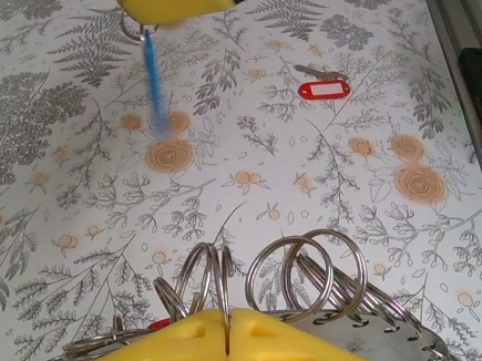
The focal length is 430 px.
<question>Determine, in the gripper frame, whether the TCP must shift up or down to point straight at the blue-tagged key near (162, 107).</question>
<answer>The gripper should go down.</answer>
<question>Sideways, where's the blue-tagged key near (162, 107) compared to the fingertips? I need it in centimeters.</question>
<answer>About 5.6 centimeters left.</answer>
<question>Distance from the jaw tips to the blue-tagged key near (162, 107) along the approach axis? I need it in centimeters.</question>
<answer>Roughly 31.9 centimeters.</answer>
